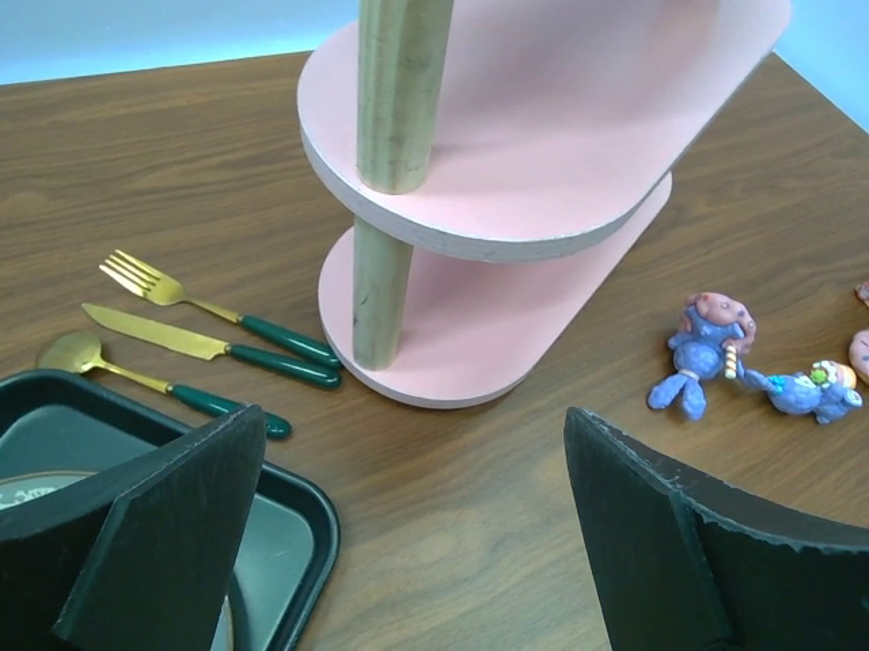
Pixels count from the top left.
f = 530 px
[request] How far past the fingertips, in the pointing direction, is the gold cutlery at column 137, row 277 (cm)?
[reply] 21.5 cm
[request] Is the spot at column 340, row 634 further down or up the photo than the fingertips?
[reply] down
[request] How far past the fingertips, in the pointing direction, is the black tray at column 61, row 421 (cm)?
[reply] 10.1 cm
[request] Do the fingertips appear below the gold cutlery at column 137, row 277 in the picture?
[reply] yes
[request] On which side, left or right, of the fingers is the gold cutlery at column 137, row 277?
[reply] left
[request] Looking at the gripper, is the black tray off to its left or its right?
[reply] left
